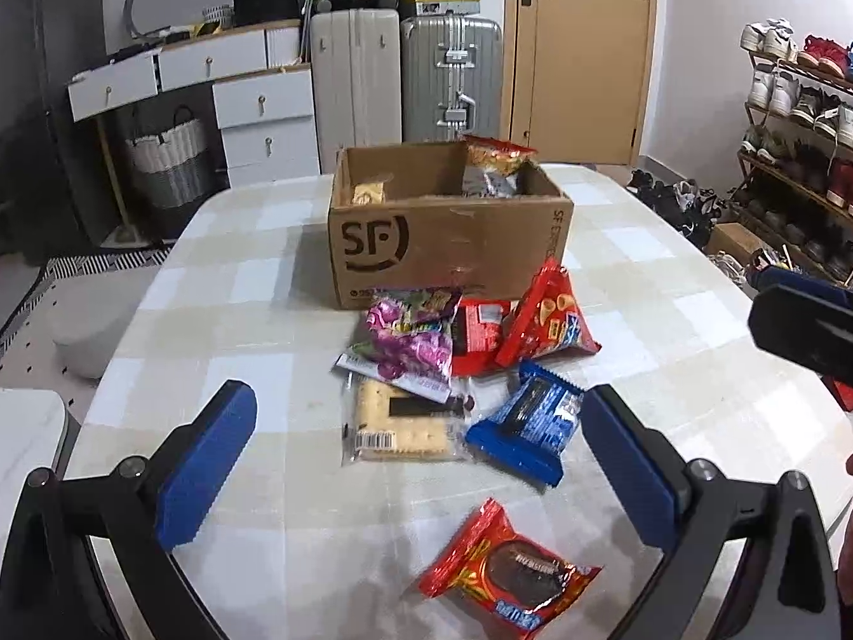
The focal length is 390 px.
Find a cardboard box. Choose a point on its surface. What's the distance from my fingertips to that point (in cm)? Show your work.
Where the fingertips would meet: pixel (419, 373), depth ≈ 13.1 cm
Cardboard box: pixel (430, 236), depth ≈ 31.8 cm
Forward = object depth - fingertip depth = 31.8 - 13.1 = 18.7 cm
Right of the fingertips ≈ 0.9 cm
Down from the fingertips ≈ -6.3 cm
Total distance = sqrt(forward^2 + right^2 + down^2) = sqrt(18.7^2 + 0.9^2 + (-6.3)^2) = 19.8 cm
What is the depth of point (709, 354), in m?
0.294
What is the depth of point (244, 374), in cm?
29.7
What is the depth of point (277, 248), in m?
0.464
